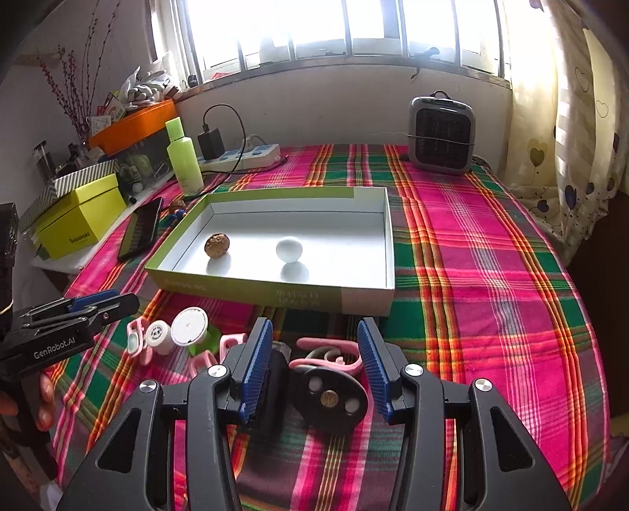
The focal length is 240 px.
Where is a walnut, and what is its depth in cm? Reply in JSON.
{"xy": [217, 245], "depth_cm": 24.4}
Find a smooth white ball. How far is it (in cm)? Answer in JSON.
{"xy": [289, 249], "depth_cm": 22.7}
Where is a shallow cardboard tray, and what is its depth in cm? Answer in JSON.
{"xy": [344, 272], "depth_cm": 22.2}
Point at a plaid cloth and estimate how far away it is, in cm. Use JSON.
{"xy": [486, 302], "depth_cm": 17.4}
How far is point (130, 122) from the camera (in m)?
0.388
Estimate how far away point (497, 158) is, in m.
0.486
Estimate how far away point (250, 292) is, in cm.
19.4
